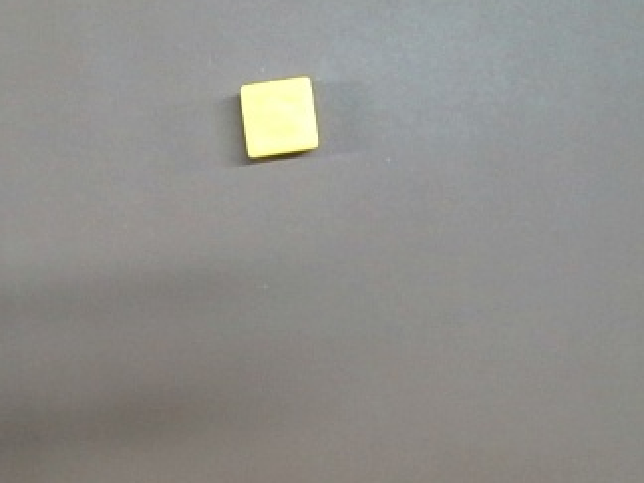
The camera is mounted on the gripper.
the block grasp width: 55 mm
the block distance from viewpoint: 547 mm
